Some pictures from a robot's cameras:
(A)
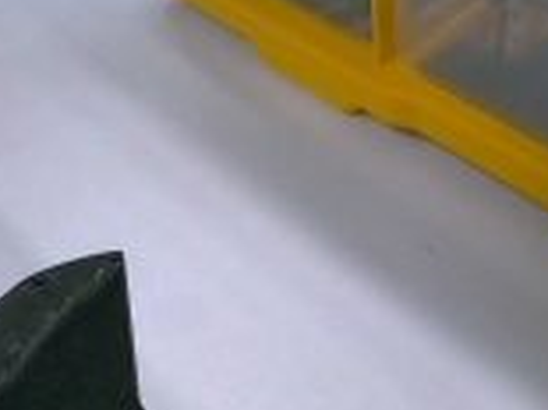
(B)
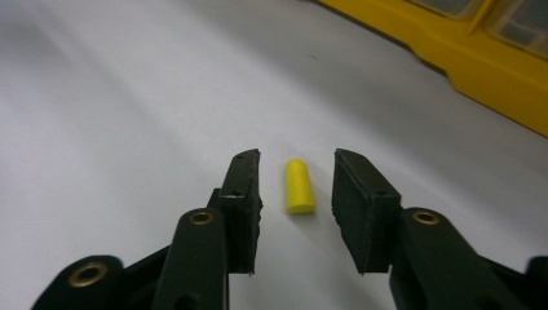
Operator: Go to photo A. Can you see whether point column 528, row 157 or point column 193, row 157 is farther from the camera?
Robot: I'd go with point column 193, row 157.
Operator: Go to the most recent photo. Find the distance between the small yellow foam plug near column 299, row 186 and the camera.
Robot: Roughly 11.7 cm.
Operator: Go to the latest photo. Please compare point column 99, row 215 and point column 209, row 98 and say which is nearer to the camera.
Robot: Should be point column 99, row 215.
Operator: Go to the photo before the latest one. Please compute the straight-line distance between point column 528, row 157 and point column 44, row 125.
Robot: approx 18.7 cm
